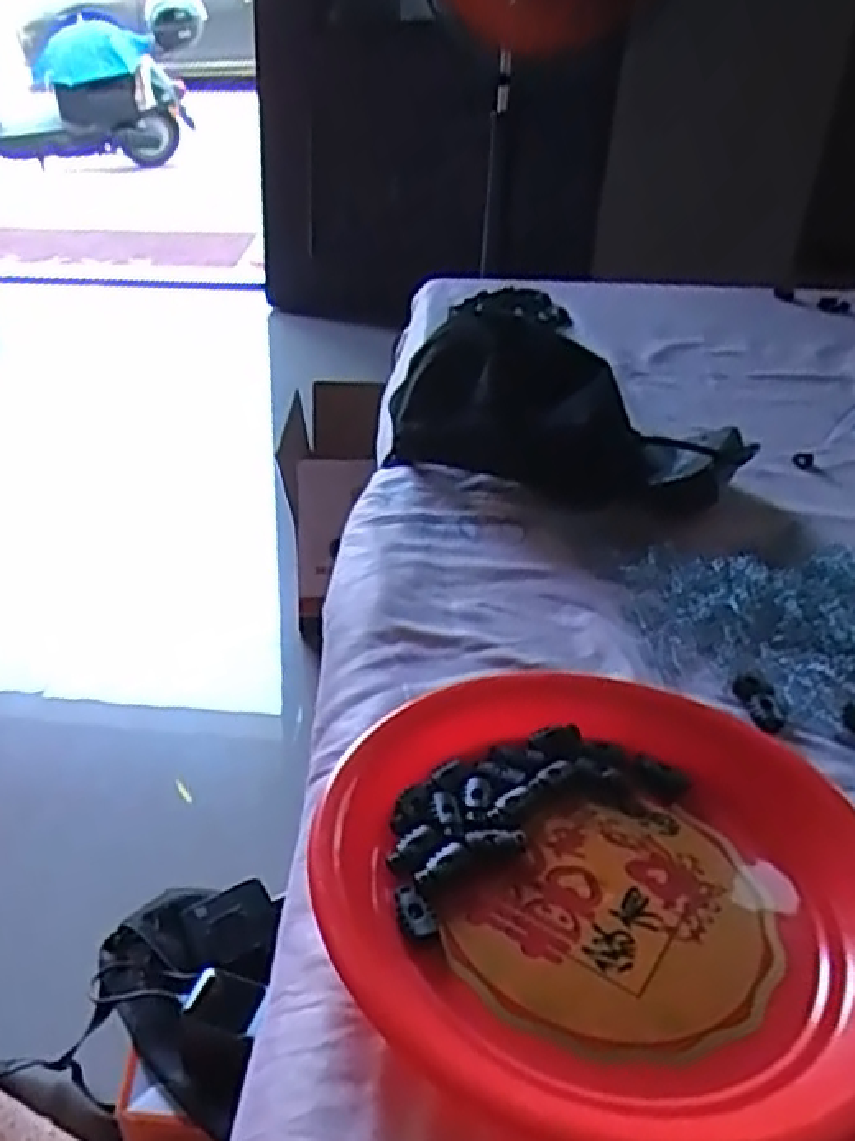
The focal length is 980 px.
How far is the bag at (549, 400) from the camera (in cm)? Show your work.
Endpoints: (408, 363), (759, 446)
True span ≈ 28.2 cm
Apparent span = √((759 − 408)² + (446 − 363)²) = 361 px
Distance from the camera = focal length × true span ÷ apparent span = 980 × 28.2 ÷ 361 = 76.6 cm
